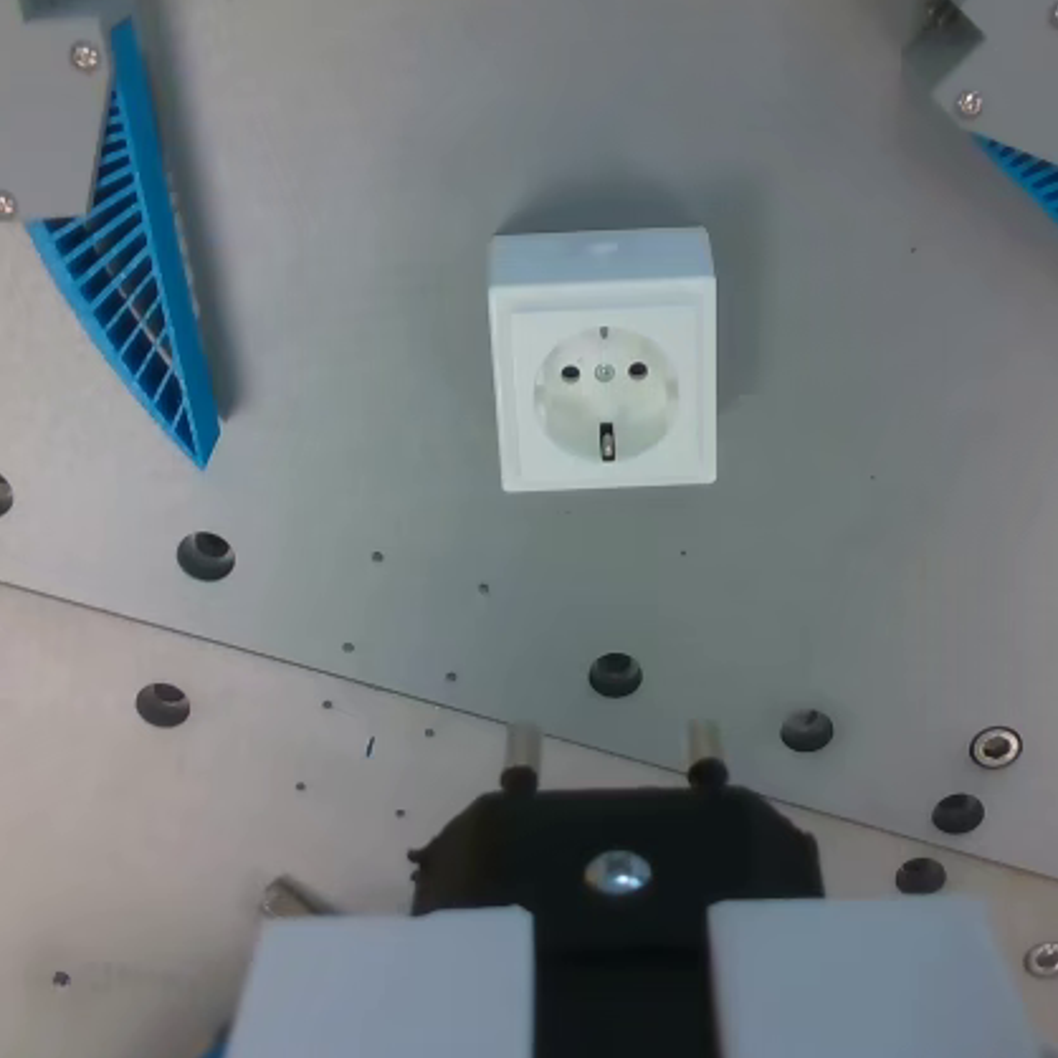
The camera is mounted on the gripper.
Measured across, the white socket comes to 59 millimeters.
